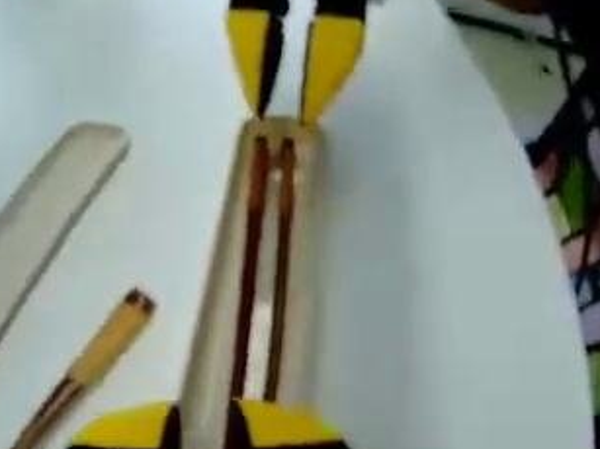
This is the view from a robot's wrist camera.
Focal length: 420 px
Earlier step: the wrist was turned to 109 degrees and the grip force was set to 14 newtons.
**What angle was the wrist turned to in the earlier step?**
The wrist was turned to 109 degrees.

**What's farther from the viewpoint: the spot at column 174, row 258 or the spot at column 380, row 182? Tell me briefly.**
The spot at column 380, row 182, I'd say.

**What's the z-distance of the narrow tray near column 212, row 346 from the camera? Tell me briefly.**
The narrow tray near column 212, row 346 sits about 6.8 in away.

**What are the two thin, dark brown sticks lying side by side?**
They look like a pair of chopsticks.

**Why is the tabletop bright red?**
The tabletop isn't red; it is white.

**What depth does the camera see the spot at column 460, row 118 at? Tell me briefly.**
About 11.4 in.

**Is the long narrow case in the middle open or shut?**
It is open, with its contents showing.

